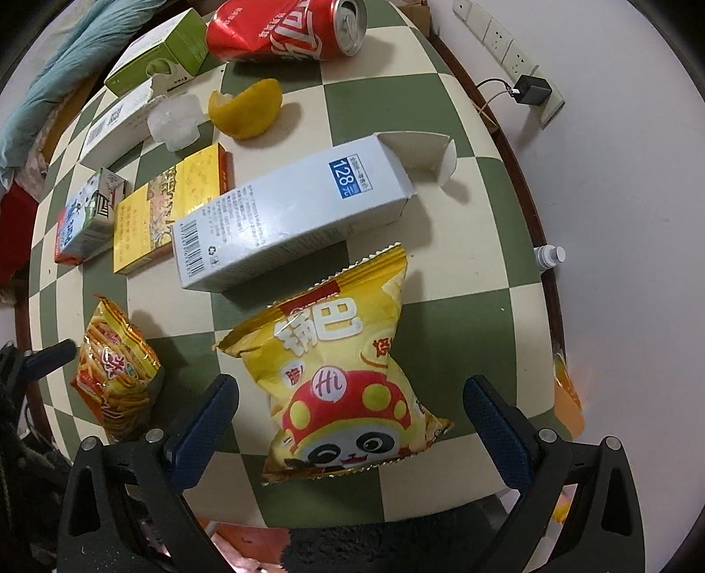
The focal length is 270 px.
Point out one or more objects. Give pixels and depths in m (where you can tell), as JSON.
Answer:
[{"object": "white-blue box", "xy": [290, 211], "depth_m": 0.100}, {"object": "wall", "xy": [617, 176]}, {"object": "peel", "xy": [247, 110], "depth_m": 0.115}, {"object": "yellow panda snack bag", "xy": [344, 375], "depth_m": 0.084}, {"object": "green box", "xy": [159, 53]}, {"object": "crushed red can", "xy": [287, 31]}]

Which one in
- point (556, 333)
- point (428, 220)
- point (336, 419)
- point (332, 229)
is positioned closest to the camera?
point (336, 419)

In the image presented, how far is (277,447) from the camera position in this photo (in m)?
0.089

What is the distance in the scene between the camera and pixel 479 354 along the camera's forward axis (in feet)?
0.405

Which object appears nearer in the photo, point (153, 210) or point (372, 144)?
point (372, 144)

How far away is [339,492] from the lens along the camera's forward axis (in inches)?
4.94

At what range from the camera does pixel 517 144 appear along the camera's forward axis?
17.38 inches

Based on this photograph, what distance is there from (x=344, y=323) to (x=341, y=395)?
0.024 m

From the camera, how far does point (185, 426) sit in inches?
2.71

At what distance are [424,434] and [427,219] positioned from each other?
0.325 ft

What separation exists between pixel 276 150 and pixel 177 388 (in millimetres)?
156

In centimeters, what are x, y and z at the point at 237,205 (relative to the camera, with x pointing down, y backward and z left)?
(-3.9, -10.2, 4.7)

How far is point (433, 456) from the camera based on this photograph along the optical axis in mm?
123

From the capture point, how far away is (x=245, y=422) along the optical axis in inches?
5.22

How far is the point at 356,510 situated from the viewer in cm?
12.4

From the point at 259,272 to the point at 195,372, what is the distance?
0.074m

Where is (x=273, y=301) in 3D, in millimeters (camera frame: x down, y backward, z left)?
(1, -134, 39)

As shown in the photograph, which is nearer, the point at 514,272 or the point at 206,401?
the point at 206,401
